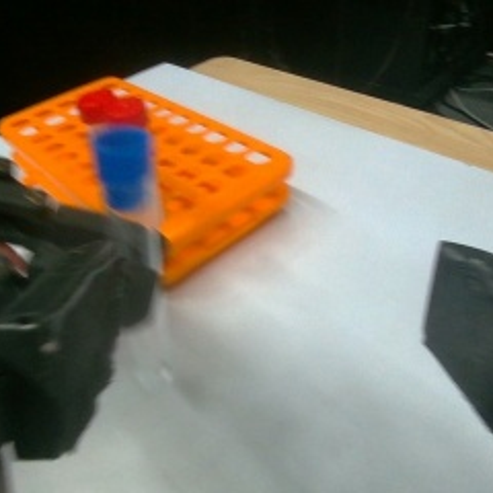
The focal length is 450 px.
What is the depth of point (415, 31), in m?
1.363
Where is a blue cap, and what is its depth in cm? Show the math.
Location: (122, 142)
Opposite edges: (122, 126), (122, 208)
Apparent size = 208 - 126 = 82 px
Physical size ≈ 2.2 cm
Depth = focal length × physical size / apparent size = 450 × 2.2 / 82 = 12.1 cm
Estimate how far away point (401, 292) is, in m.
0.264
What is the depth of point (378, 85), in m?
1.468
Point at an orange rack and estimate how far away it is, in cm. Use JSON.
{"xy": [222, 169], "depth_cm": 29.6}
